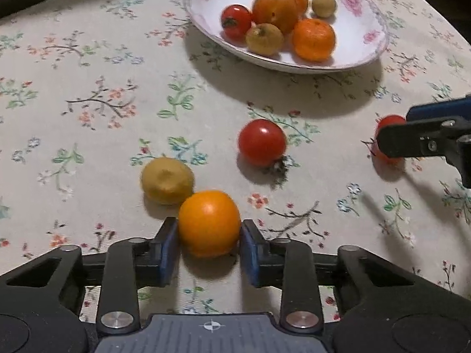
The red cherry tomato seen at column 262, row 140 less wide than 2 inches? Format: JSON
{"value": true}
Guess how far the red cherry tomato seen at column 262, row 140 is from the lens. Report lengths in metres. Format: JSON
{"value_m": 0.172}
